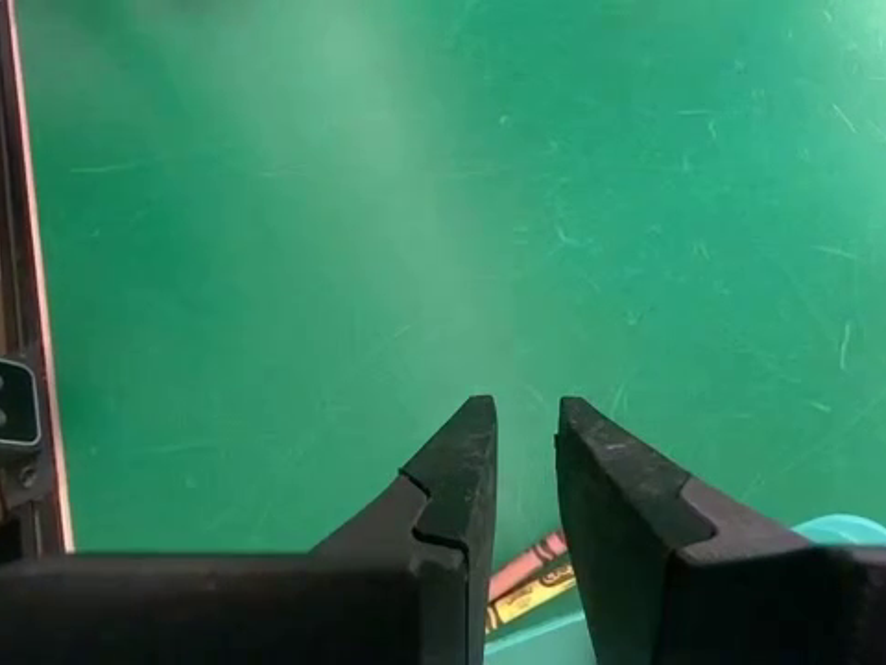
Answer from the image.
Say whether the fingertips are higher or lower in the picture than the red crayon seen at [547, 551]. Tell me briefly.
In the picture, the fingertips appear higher than the red crayon seen at [547, 551].
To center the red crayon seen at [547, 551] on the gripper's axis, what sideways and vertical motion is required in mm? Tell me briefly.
Move the gripper 16 mm right and 108 mm down.
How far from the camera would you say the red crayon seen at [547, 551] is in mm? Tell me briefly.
It's about 234 mm away.
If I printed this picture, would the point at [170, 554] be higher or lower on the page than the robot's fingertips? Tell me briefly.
The point at [170, 554] is lower in the picture.
